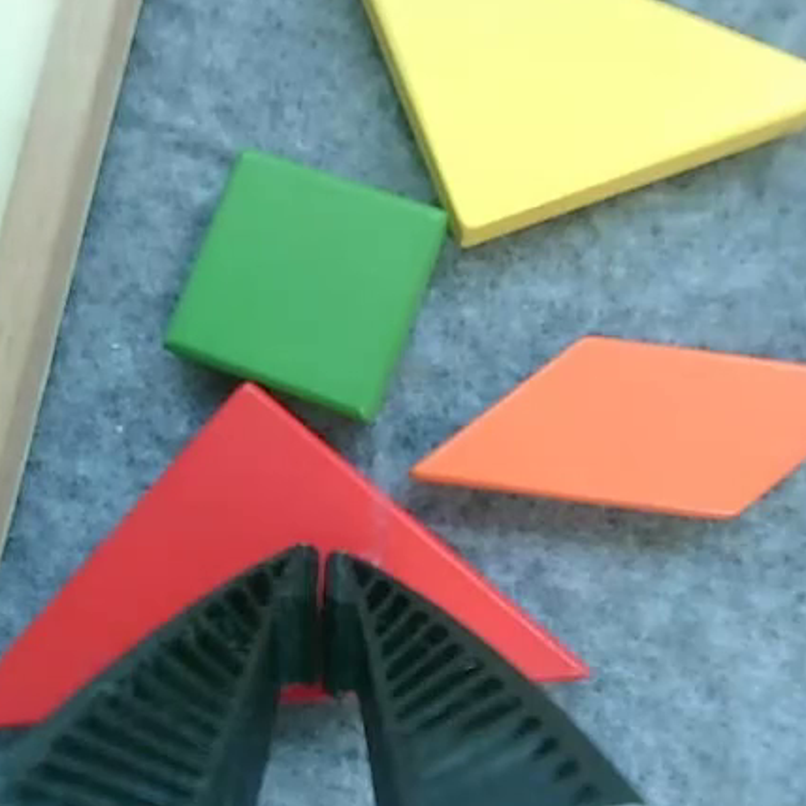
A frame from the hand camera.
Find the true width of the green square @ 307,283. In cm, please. 3.6
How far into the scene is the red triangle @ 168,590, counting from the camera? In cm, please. 12.7
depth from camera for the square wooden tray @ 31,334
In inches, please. 5.2
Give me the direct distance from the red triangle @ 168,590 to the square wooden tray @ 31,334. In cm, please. 4.5
